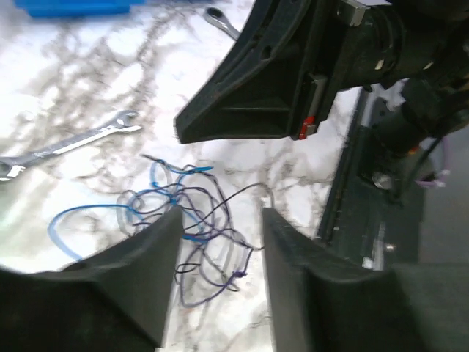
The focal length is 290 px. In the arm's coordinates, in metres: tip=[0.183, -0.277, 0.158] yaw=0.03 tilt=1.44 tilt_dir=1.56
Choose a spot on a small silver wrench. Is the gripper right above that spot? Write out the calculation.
Small silver wrench: pixel (214, 16)
Spot straight below the gripper: (182, 278)
Error right in the image ≈ 0.006 m
Error up in the image ≈ 0.403 m
Image right, in the arm's axes = (cos(yaw), sin(yaw)) = (cos(0.03), sin(0.03)) = (1.000, 0.030)
Image up, in the arm's axes = (-sin(yaw), cos(yaw)) = (-0.030, 1.000)
Move = error right × image right + error up × image up = 0.006 × (1.000, 0.030) + 0.403 × (-0.030, 1.000) = (-0.006, 0.403) m
Target = tip + move = (0.183, -0.277) + (-0.006, 0.403) = (0.177, 0.126) m
Distance to move = √((-0.006)² + 0.403²) = 0.403 m
Lined up (within 0.02 m)? 0.403 ≥ 0.02, so no
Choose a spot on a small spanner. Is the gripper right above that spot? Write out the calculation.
Small spanner: pixel (12, 165)
Spot straight below the gripper: (182, 278)
Error right in the image ≈ -0.166 m
Error up in the image ≈ 0.084 m
Image right, in the arm's axes = (cos(yaw), sin(yaw)) = (cos(0.03), sin(0.03)) = (1.000, 0.030)
Image up, in the arm's axes = (-sin(yaw), cos(yaw)) = (-0.030, 1.000)
Move = error right × image right + error up × image up = -0.166 × (1.000, 0.030) + 0.084 × (-0.030, 1.000) = (-0.169, 0.079) m
Target = tip + move = (0.183, -0.277) + (-0.169, 0.079) = (0.014, -0.198) m
Distance to move = √((-0.169)² + 0.079²) = 0.187 m
Lined up (within 0.02 m)? 0.187 ≥ 0.02, so no
